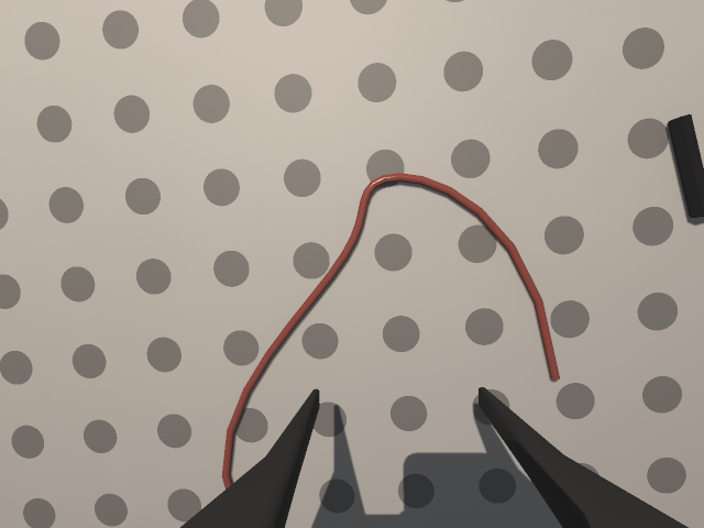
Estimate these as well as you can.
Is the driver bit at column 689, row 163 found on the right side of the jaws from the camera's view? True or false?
True
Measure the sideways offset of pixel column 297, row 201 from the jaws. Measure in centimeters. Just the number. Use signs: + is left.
4.3
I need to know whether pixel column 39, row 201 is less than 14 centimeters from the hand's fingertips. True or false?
False
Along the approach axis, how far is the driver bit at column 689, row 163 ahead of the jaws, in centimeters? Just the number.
2.3
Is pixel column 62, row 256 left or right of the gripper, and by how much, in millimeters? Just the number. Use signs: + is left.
154
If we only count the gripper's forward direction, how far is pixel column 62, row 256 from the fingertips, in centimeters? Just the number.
3.0
